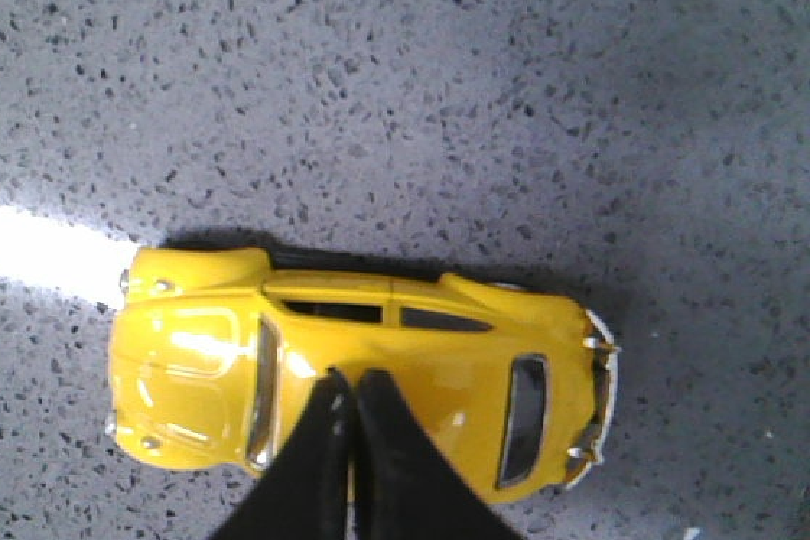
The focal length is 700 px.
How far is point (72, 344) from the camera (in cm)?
16.8
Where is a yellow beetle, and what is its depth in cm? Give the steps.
Position in the image: (224, 337)
Endpoints: (110, 347), (612, 401)
Apparent size = sqrt((612 - 110)**2 + (401 - 347)**2) = 505 px
True size ~ 10.5 cm
Distance = focal length * true size / apparent size = 700 * 10.5 / 505 = 14.6 cm
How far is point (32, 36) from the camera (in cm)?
16.2
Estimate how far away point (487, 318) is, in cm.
14.0
